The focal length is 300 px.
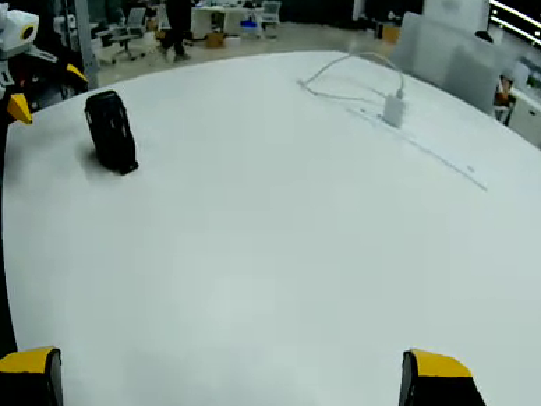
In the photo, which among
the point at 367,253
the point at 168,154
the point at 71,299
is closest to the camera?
the point at 71,299

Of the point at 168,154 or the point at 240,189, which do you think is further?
the point at 168,154

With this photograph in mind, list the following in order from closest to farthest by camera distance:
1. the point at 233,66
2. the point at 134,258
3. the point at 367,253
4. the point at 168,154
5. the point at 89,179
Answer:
the point at 134,258, the point at 367,253, the point at 89,179, the point at 168,154, the point at 233,66

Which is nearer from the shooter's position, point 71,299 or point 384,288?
point 71,299

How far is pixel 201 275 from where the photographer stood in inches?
8.70

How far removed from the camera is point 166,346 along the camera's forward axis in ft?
0.563

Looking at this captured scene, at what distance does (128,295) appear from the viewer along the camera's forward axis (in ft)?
0.647

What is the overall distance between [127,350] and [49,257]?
4.94 inches

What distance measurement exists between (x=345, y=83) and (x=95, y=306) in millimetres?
676

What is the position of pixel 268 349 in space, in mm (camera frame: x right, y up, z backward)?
(1, -97, -181)

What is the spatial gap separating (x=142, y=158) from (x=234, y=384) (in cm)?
28.1

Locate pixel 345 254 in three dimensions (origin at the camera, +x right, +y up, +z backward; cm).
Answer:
(6.6, -4.5, -25.2)

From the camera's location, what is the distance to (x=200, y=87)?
1.795ft

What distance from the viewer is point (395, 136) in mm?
454

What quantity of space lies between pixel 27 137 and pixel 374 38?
5.828 metres

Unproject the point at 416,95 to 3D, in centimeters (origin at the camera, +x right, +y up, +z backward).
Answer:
(39.4, 28.2, -68.3)

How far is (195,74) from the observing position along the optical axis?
0.615m

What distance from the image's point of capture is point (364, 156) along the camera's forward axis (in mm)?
388

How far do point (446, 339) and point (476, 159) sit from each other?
39.3 cm

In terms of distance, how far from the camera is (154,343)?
0.172 metres

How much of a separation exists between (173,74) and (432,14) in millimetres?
5332

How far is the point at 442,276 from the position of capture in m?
0.241
